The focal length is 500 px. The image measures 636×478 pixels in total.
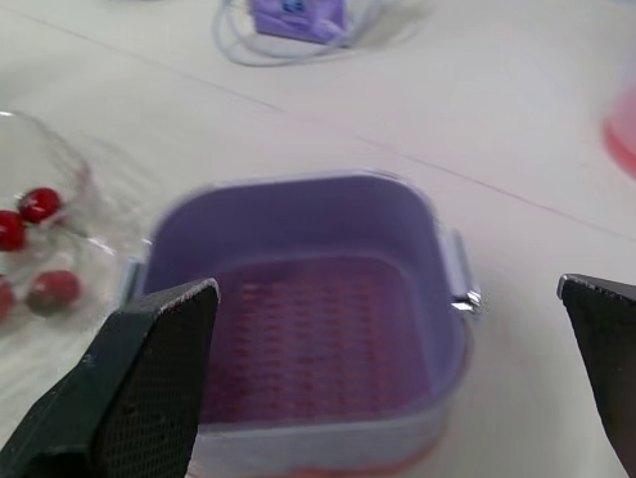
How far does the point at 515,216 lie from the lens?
0.349m

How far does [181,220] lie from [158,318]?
8.18 inches

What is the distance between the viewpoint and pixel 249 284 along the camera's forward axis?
0.305 meters

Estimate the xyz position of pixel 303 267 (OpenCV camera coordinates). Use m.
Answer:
(-0.008, 0.017, 0.306)

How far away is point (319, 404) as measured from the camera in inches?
9.87

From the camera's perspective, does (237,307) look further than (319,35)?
No

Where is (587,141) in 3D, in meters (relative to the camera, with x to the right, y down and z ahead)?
(0.221, -0.080, 0.403)

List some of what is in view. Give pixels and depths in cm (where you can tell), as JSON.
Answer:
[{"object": "colander", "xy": [301, 320], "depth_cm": 28.7}, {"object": "clear bowl", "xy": [12, 238]}]

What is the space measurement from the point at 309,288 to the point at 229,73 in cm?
30.6

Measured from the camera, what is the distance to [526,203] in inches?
14.14

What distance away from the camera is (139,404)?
0.213 ft

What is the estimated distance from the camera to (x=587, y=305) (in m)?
0.089

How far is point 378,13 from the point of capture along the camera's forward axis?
57.6 centimetres

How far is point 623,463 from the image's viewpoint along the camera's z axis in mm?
77

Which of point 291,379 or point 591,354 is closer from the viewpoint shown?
point 591,354

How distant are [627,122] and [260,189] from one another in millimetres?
297

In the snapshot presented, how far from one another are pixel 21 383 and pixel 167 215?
0.445 ft

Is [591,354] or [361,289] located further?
[361,289]
